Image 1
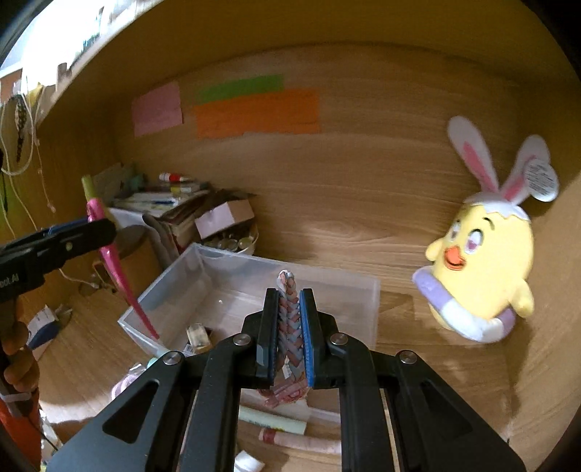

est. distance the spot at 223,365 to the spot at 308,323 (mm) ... 40
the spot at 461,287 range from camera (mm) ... 188
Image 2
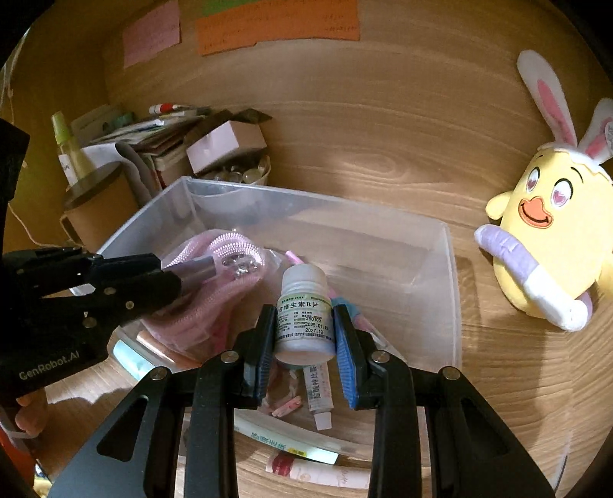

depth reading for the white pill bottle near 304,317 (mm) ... 106
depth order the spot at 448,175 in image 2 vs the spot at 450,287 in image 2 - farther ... spot at 448,175 in image 2
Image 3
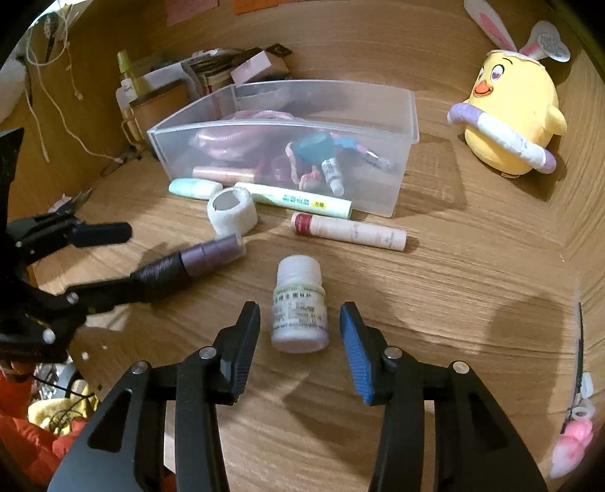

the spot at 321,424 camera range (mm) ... 96
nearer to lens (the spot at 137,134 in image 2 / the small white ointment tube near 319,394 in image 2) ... small white ointment tube near 319,394 in image 2
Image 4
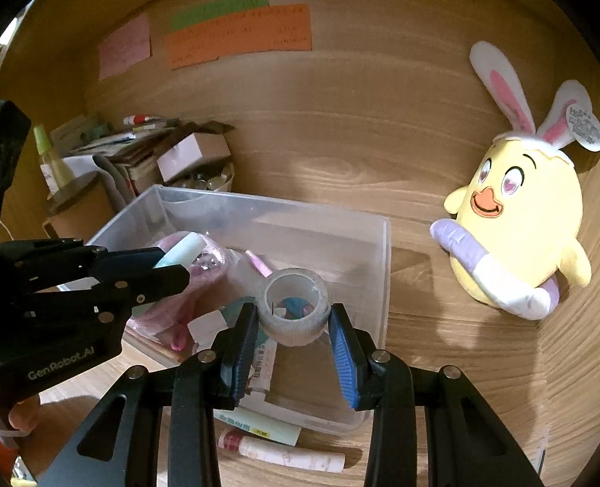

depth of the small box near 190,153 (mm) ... 251
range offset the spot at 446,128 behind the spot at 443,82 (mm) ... 34
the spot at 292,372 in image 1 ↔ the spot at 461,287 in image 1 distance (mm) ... 217
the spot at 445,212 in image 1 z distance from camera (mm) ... 281
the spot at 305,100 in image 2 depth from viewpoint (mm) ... 235
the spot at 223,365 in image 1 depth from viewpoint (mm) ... 66
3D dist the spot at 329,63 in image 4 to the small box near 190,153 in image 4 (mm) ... 192
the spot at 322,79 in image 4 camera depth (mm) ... 231
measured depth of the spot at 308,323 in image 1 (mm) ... 91
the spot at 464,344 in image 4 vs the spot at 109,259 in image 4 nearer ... spot at 109,259 in image 4
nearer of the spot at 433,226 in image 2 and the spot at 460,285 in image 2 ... spot at 433,226 in image 2
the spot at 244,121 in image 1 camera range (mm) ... 305
